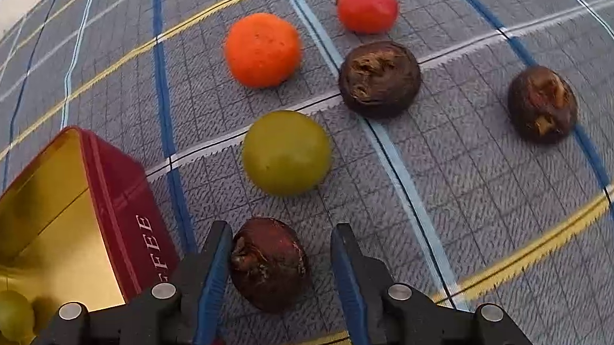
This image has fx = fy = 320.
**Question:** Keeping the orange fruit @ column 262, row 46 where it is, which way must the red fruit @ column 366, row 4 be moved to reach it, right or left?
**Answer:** Left

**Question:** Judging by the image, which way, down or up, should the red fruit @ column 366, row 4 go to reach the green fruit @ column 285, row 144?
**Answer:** Down

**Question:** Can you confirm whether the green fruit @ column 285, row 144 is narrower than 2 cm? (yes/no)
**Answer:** No

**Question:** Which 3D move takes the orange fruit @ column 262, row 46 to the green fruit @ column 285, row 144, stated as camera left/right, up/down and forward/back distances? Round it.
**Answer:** Right 1 cm, down 5 cm, back 3 cm

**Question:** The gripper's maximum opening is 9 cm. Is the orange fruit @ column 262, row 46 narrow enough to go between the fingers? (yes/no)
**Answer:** Yes

